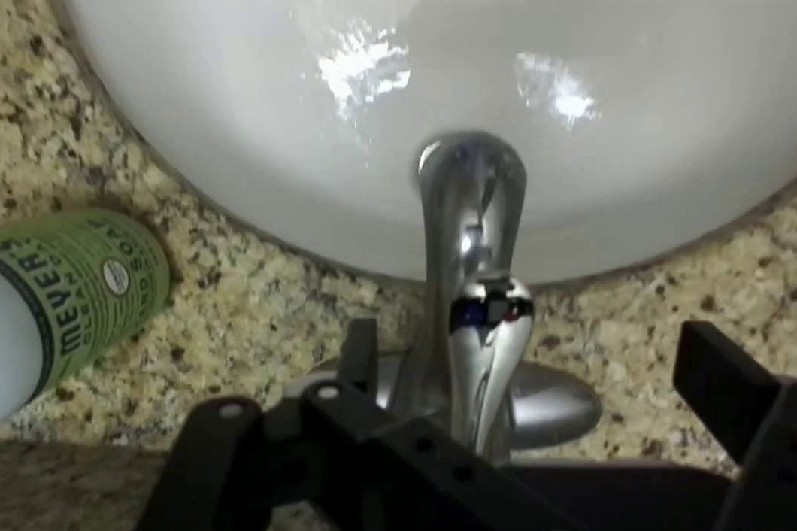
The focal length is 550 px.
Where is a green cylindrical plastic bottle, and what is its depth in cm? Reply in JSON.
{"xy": [71, 296], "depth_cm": 20.1}
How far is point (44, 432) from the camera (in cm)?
30.5
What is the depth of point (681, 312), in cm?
27.7
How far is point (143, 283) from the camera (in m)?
0.246
